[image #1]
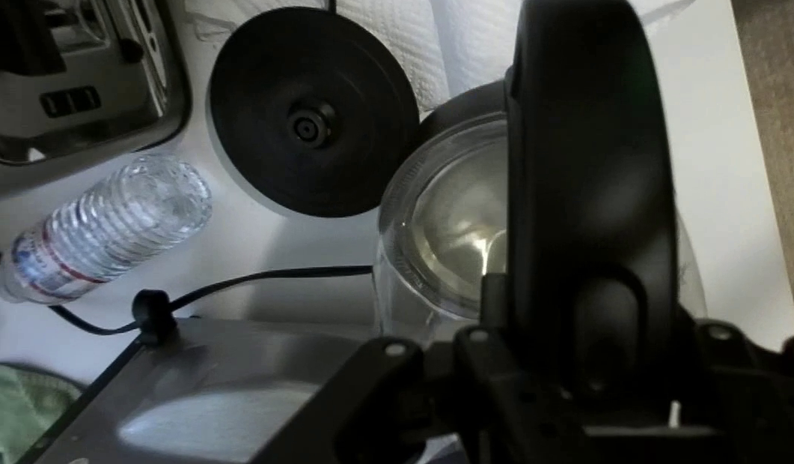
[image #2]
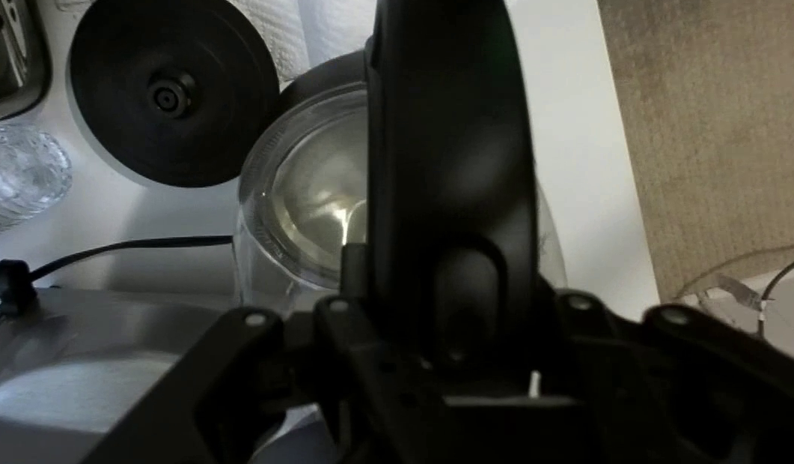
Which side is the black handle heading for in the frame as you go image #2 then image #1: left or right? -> right
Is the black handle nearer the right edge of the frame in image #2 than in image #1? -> no
